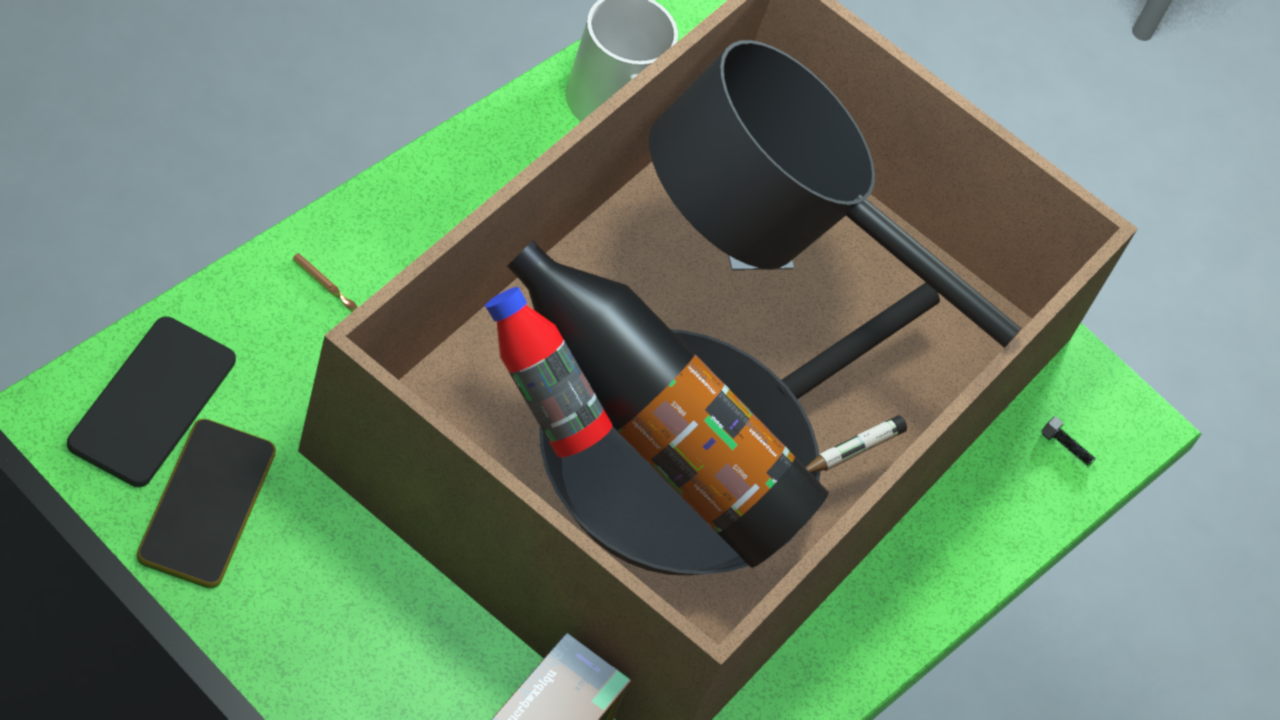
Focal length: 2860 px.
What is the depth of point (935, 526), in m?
2.44
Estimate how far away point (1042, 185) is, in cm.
247.9
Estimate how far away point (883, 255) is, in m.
2.59
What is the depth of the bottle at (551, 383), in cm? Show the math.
Real size ≈ 13.8 cm
Endpoints: (500, 293), (587, 446)
Size in pixels = sqrt((587 - 500)^2 + (446 - 293)^2) = 176 px
Depth = focal length * real size / size in pixels = 2860 * 13.8 / 176 = 224.2 cm
